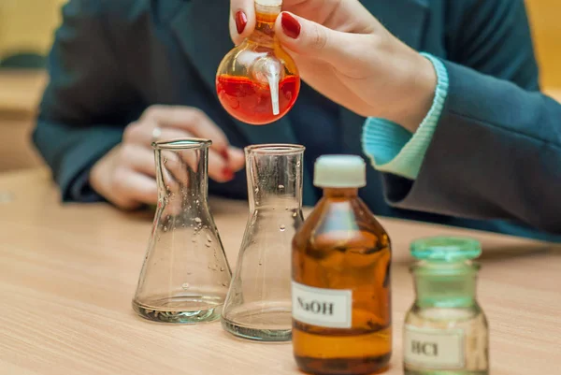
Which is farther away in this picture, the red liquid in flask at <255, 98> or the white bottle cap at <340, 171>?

The red liquid in flask.

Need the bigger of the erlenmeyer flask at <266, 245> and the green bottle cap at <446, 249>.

The erlenmeyer flask.

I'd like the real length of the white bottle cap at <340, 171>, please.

About 3.1 centimetres.

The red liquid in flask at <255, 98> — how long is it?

About 5.4 centimetres.

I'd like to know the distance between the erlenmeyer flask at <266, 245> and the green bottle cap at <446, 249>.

About 16.7 centimetres.

